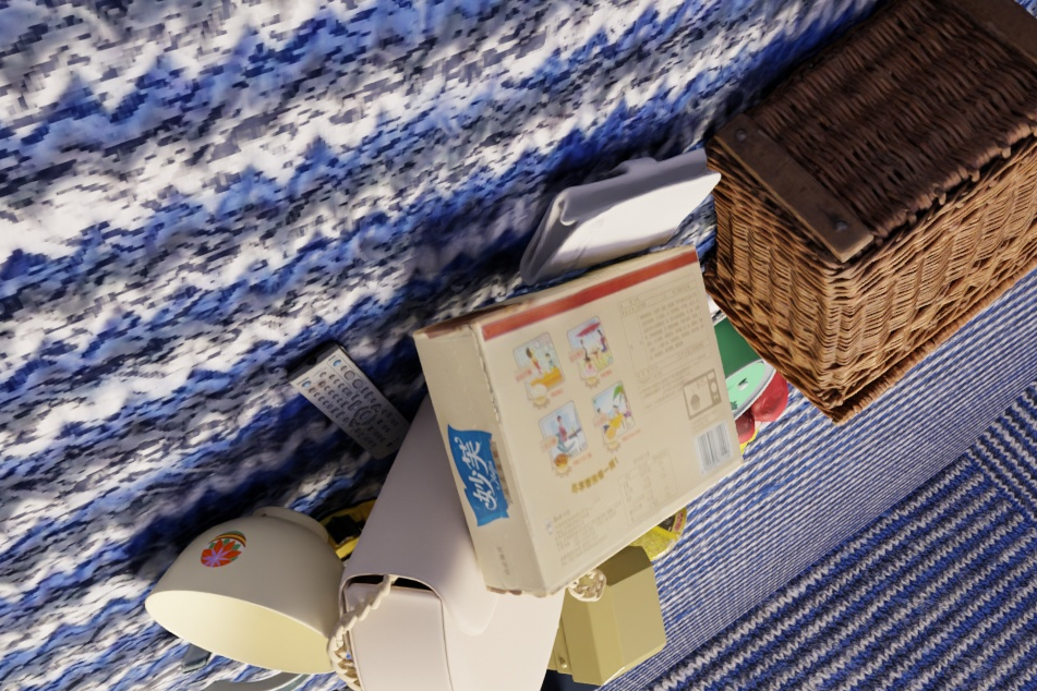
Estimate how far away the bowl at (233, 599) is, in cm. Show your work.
Edges: (144, 602), (338, 602)
Real span: about 11.7 cm
Apparent span = 338 - 144 = 194 px
Focal length: about 1000 px
Depth = focal length * real span / apparent span = 1000 * 11.7 / 194 = 60.3 cm
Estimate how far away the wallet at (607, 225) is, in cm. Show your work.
Edges: (532, 238), (720, 180)
Real span: about 11.5 cm
Apparent span = sqrt((720 - 532)^2 + (238 - 180)^2) = 197 px
Depth = focal length * real span / apparent span = 1000 * 11.5 / 197 = 58.4 cm
